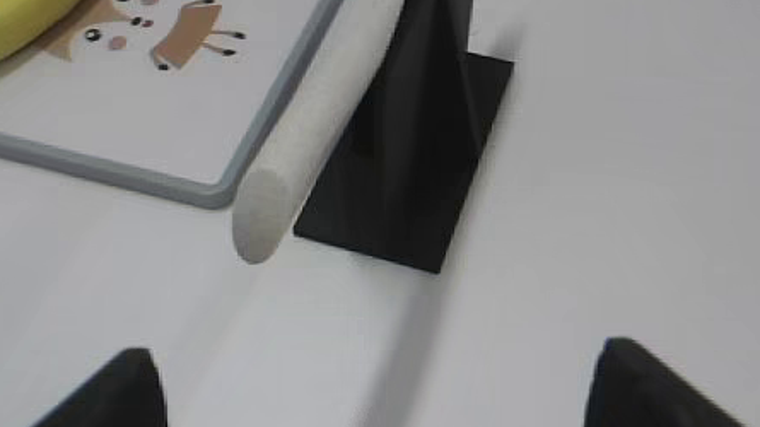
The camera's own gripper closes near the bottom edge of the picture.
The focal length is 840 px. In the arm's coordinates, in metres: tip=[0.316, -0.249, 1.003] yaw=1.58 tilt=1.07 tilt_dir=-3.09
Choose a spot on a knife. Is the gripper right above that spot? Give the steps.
Knife: at (327, 130)
Going straight down, the gripper lands: below the picture
Offset right in the picture: about -0.021 m
Offset up in the picture: about 0.140 m
Picture right, in the arm's axes = (cos(yaw), sin(yaw)) = (cos(1.58), sin(1.58)) = (-0.009, 1.000)
Picture up, in the arm's axes = (-sin(yaw), cos(yaw)) = (-1.000, -0.009)
Move = offset right * picture right + offset up * picture up = -0.021 * (-0.009, 1.000) + 0.140 * (-1.000, -0.009) = (-0.140, -0.022) m
New position = tip + move = (0.316, -0.249) + (-0.140, -0.022) = (0.176, -0.271) m
Length of the move = sqrt((-0.140)^2 + (-0.022)^2) = 0.142 m
Lined up (within 0.02 m)? 0.142 >= 0.02, so no
